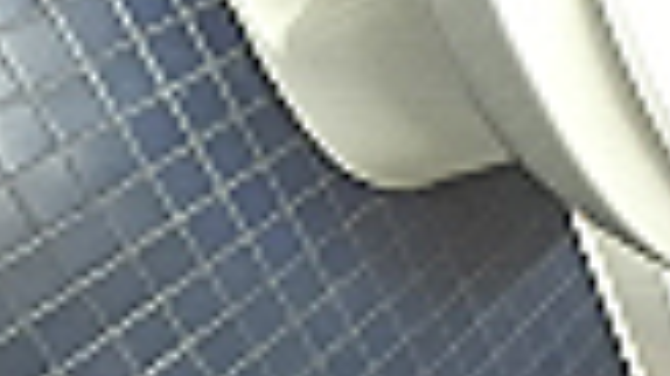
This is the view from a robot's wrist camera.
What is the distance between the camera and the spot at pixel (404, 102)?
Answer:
0.655 m
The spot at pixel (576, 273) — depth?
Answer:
0.984 m
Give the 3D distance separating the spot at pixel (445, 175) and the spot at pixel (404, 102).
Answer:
0.121 m
